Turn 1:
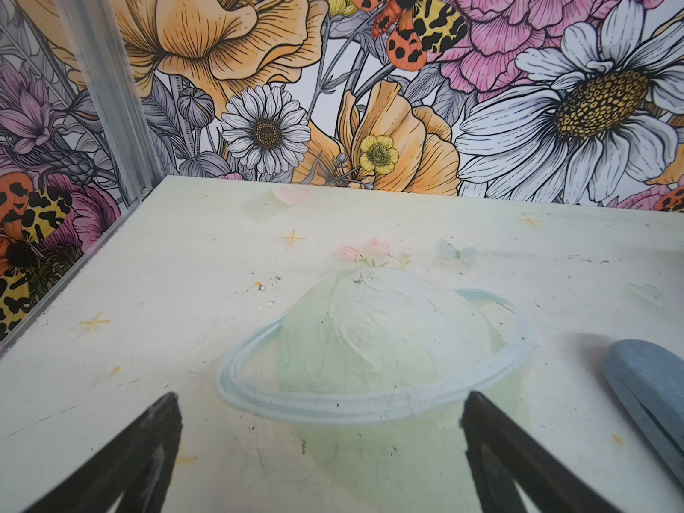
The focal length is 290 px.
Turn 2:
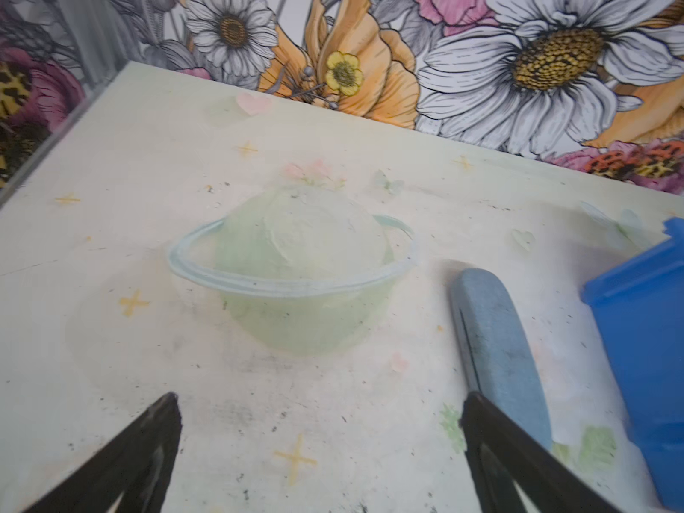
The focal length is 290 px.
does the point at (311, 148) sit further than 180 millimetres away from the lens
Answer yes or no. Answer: Yes.
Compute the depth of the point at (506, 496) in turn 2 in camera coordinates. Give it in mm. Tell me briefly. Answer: Looks like 84 millimetres.
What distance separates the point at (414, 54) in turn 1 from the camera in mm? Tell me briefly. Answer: Estimated at 357 millimetres.
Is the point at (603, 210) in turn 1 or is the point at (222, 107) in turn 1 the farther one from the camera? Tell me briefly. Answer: The point at (603, 210) in turn 1 is the farther one.
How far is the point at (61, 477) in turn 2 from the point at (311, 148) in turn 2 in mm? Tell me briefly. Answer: Straight line: 384 millimetres.
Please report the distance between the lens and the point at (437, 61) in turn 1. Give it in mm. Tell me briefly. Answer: Close to 362 millimetres.
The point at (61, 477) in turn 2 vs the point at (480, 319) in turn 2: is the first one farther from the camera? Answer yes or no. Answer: No.
